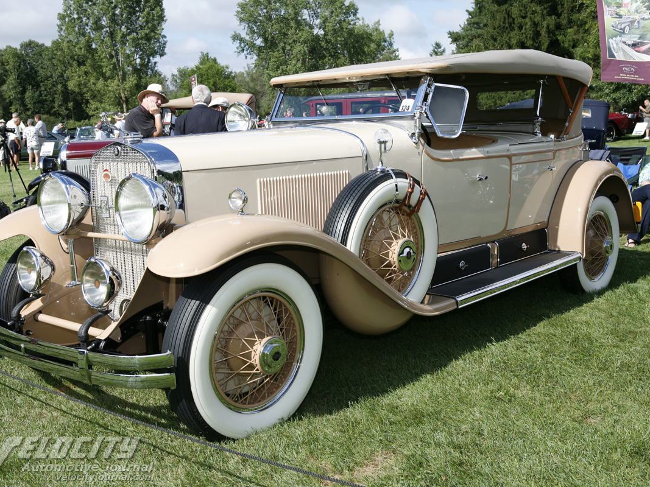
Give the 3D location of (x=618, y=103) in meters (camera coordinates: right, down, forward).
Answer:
(12.41, -5.94, 23.79)

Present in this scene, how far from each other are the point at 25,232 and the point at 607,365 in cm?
350

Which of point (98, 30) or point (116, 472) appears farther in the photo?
point (98, 30)

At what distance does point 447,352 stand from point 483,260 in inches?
32.1

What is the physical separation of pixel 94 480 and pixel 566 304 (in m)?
3.65

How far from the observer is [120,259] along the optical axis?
295cm

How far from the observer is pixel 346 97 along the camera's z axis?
408cm

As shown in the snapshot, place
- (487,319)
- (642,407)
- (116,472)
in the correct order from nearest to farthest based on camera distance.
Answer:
(116,472) < (642,407) < (487,319)

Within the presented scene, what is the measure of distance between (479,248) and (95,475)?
9.18 ft

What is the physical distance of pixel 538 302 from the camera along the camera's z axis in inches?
181

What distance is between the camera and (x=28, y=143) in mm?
18370

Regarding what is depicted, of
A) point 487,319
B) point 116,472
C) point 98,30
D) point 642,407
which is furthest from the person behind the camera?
point 98,30

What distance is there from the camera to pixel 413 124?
3.60m

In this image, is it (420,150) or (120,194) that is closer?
(120,194)

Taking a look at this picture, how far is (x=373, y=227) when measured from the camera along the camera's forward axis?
3199 mm

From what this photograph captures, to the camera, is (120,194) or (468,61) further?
(468,61)

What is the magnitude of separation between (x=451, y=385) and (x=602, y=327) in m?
1.50

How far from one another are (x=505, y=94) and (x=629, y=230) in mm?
1727

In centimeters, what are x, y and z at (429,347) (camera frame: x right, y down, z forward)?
(69, 68, 367)

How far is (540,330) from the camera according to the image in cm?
395

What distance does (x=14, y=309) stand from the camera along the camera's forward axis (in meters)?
2.89

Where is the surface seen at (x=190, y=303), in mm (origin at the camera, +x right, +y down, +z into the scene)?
(-561, 251, 2351)

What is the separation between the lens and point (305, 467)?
2.37 m
